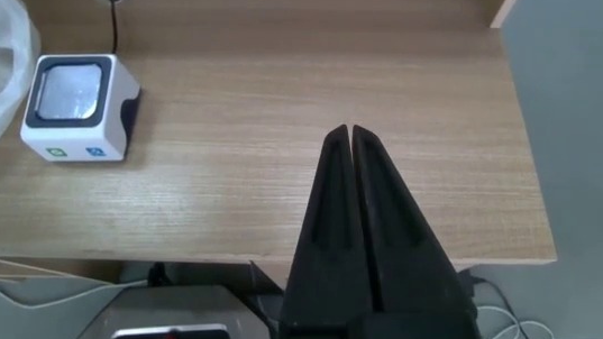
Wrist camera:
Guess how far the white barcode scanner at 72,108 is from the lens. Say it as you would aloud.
four hundred nineteen millimetres
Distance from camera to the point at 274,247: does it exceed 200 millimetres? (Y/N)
Y
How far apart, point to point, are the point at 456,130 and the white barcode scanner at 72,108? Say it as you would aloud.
four hundred sixty millimetres
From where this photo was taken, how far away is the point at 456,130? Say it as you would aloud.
four hundred sixty-six millimetres
